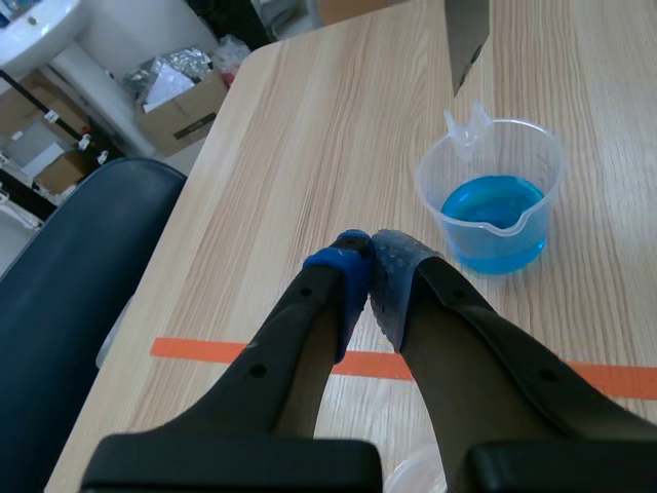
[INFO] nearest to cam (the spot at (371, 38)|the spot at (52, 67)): the spot at (371, 38)
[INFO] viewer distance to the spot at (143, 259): 21.5 inches
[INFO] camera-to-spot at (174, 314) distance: 16.9 inches
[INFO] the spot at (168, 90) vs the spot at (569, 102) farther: the spot at (168, 90)
